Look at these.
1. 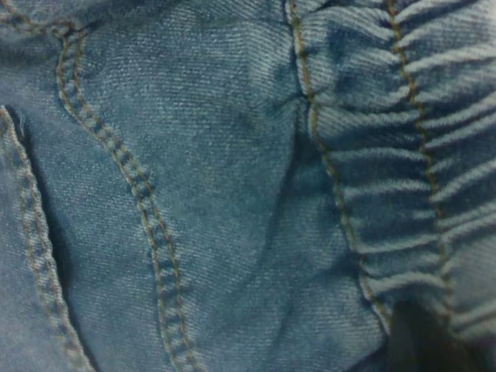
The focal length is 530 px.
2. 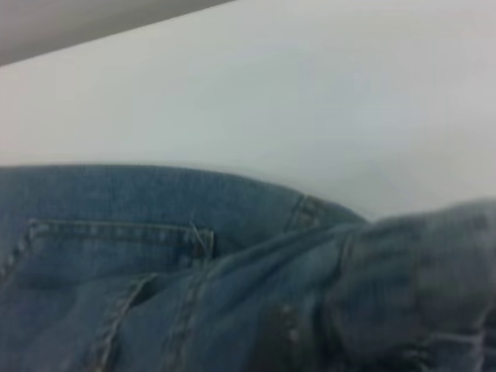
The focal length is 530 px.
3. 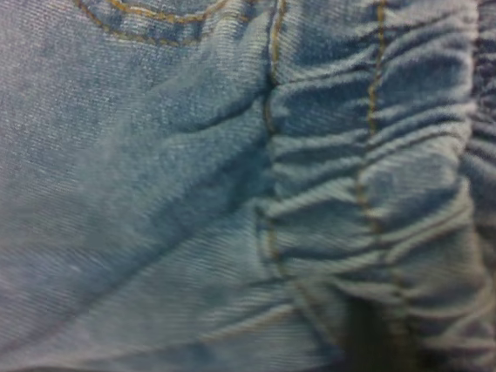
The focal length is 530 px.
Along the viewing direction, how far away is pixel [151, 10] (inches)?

5.7

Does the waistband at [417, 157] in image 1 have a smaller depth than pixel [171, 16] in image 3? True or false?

true

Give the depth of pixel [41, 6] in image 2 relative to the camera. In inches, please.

13.0

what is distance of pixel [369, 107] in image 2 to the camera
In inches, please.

9.0

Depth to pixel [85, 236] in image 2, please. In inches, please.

10.1

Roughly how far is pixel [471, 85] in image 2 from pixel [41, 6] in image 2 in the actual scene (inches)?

10.0

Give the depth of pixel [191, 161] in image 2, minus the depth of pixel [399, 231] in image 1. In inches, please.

5.0

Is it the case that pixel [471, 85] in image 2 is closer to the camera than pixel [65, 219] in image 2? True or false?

true

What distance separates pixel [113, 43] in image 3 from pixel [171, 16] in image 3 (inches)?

0.7

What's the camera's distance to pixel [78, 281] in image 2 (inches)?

9.8

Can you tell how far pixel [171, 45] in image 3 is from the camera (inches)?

5.6

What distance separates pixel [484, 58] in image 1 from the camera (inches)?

4.4

